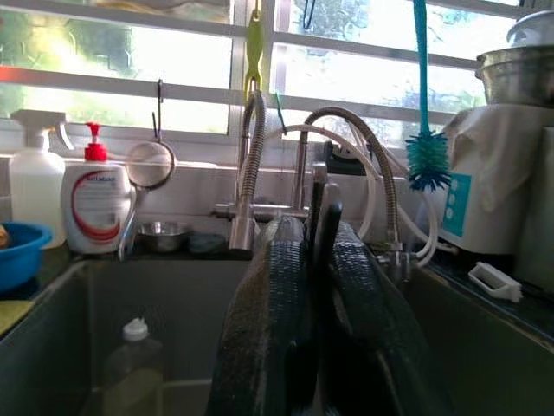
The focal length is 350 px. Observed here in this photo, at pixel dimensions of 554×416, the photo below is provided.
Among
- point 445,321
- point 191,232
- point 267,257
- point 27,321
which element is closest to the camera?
point 267,257

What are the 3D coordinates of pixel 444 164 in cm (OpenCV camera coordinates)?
(23.4, -6.1, 48.7)

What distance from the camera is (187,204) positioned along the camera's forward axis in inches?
23.16

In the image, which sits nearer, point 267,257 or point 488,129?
point 267,257

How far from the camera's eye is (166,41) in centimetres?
59.6

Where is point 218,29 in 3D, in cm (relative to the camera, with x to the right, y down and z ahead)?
(-10.1, -29.6, 57.6)

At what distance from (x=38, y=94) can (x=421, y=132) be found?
0.610 meters

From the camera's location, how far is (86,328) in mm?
503

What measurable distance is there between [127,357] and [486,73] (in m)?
0.705

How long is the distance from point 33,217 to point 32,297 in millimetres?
181

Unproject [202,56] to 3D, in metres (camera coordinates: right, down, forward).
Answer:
(-0.135, -0.268, 0.615)

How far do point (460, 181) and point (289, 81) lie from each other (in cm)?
34.3

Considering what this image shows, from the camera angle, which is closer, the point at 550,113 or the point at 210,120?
the point at 550,113

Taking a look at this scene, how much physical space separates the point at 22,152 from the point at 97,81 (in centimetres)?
16.1

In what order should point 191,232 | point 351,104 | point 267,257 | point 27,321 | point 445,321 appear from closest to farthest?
point 267,257, point 27,321, point 445,321, point 191,232, point 351,104

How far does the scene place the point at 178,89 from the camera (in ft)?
1.926

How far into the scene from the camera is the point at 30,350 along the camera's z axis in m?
0.348

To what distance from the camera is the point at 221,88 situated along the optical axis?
61.1cm

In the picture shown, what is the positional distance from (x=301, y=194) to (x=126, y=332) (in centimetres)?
32.2

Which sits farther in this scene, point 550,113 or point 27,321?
point 550,113

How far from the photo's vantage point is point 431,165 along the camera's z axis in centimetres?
48.8

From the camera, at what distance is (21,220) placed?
0.505 m

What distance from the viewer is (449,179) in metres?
0.483
